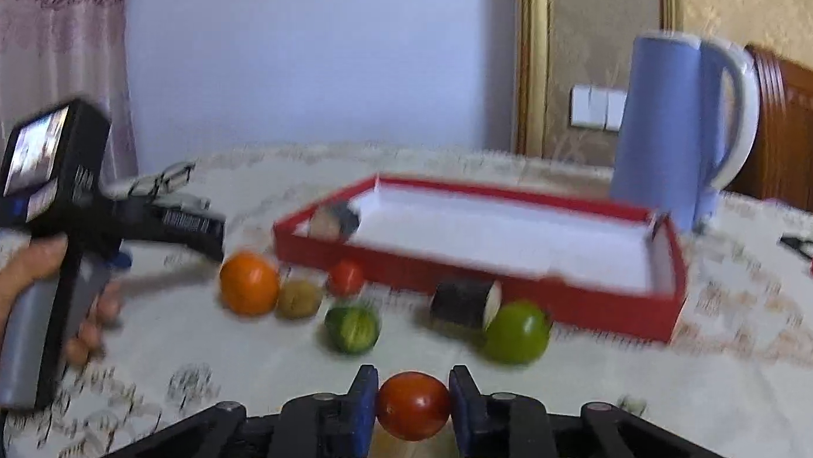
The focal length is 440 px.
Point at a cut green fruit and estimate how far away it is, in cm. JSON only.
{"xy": [352, 328], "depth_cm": 24.1}
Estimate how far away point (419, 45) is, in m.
1.02
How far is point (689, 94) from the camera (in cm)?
39.3
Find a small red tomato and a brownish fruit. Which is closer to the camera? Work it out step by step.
Small red tomato: at (346, 277), depth: about 30.5 cm
Brownish fruit: at (298, 298), depth: about 27.4 cm
Compare the depths: 27.4 < 30.5
Closer: brownish fruit
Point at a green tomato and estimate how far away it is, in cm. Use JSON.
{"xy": [516, 331], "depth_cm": 23.1}
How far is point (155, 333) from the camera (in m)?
0.26
